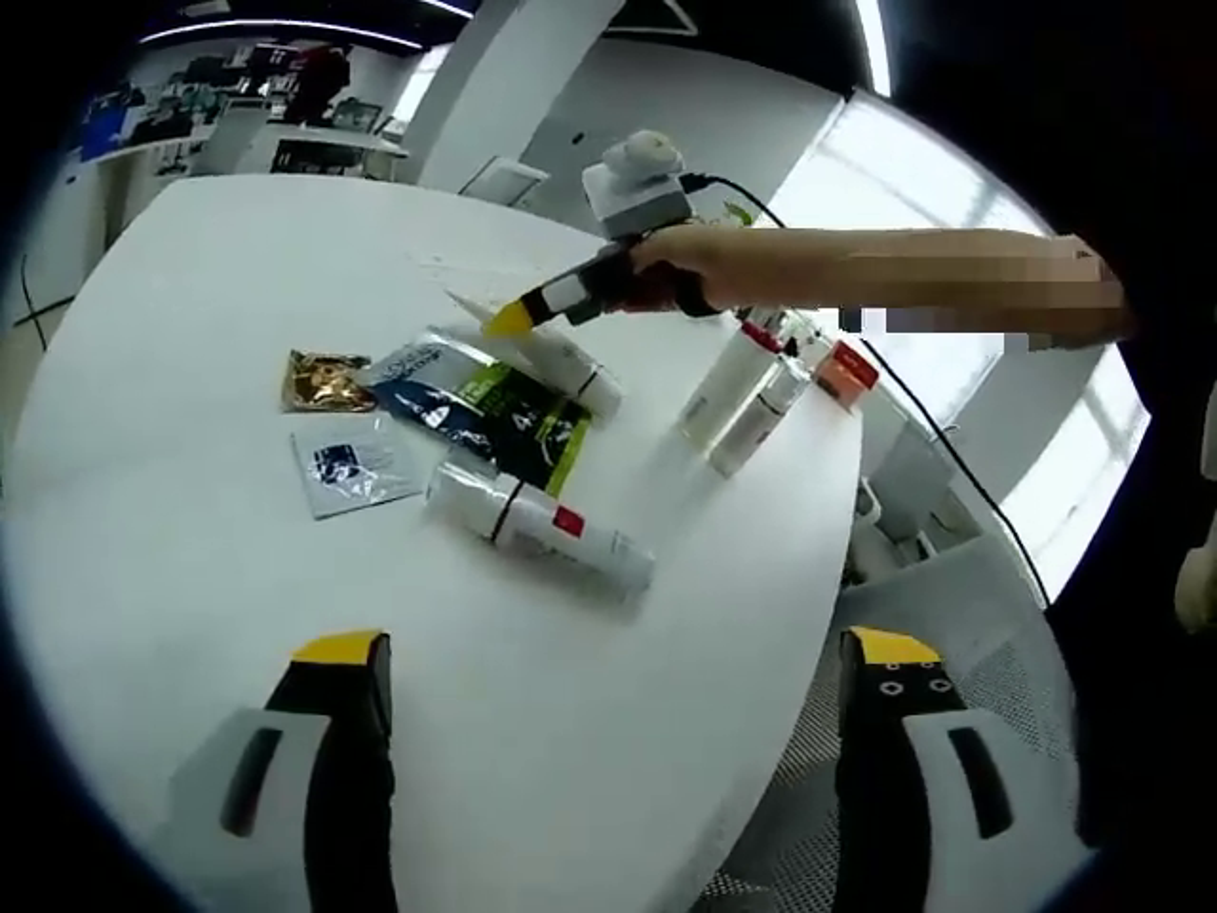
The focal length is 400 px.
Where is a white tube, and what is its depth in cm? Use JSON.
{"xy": [508, 512], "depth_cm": 18.6}
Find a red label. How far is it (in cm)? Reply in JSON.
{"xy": [567, 522], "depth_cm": 19.5}
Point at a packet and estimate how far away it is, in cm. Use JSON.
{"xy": [438, 381], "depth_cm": 26.3}
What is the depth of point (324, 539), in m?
0.146
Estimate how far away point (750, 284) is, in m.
0.230
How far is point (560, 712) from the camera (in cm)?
14.8
